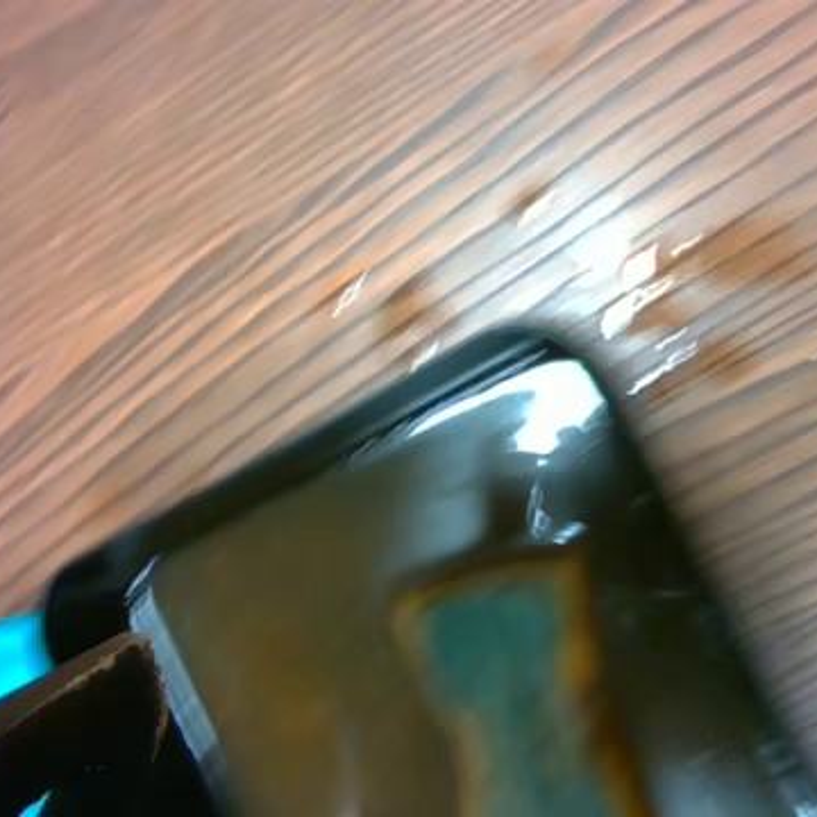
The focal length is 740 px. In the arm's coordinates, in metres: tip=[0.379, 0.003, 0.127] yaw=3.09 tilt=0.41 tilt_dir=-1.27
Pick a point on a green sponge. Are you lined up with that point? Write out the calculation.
Green sponge: pixel (518, 661)
Going straight down, the gripper lands at: (576, 500)
Gap right in the image: about -0.017 m
Gap up in the image: about -0.052 m
Image right, in the arm's axes = (cos(yaw), sin(yaw)) = (cos(3.09), sin(3.09)) = (-0.999, 0.052)
Image up, in the arm's axes = (-sin(yaw), cos(yaw)) = (-0.052, -0.999)
Move = gap right * image right + gap up * image up = -0.017 * (-0.999, 0.052) + (-0.052) * (-0.052, -0.999) = (0.020, 0.051) m
Goal = tip + move = (0.379, 0.003) + (0.020, 0.051) = (0.399, 0.054) m
Distance to move = sqrt(0.020^2 + 0.051^2) = 0.055 m
Lined up (within 0.02 m)? 0.055 >= 0.02, so no
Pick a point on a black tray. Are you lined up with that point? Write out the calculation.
Black tray: pixel (271, 577)
Going straight down, the gripper lands at: (576, 500)
Gap right in the image: about -0.100 m
Gap up in the image: about -0.029 m
Image right, in the arm's axes = (cos(yaw), sin(yaw)) = (cos(3.09), sin(3.09)) = (-0.999, 0.052)
Image up, in the arm's axes = (-sin(yaw), cos(yaw)) = (-0.052, -0.999)
Move = gap right * image right + gap up * image up = -0.100 * (-0.999, 0.052) + (-0.029) * (-0.052, -0.999) = (0.101, 0.024) m
Goal = tip + move = (0.379, 0.003) + (0.101, 0.024) = (0.480, 0.027) m
Distance to move = sqrt(0.101^2 + 0.024^2) = 0.104 m
Lined up (within 0.02 m)? 0.104 >= 0.02, so no
